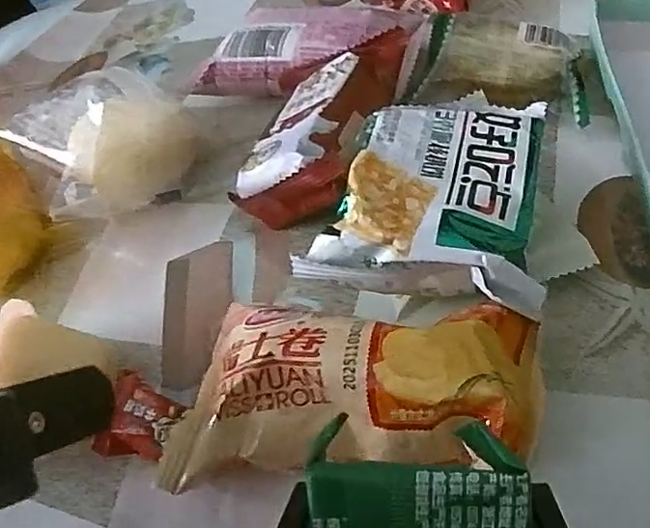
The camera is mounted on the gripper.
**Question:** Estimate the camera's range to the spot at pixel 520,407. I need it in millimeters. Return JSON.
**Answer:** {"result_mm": 127}

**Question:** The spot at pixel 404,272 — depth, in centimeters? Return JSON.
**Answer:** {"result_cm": 15.4}

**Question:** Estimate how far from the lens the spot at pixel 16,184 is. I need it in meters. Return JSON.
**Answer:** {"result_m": 0.243}

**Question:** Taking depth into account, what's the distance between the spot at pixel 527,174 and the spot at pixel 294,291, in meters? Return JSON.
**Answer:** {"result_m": 0.088}

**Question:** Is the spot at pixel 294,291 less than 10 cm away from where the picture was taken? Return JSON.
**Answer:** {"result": false}

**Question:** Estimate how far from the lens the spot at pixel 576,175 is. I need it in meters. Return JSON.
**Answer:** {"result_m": 0.208}

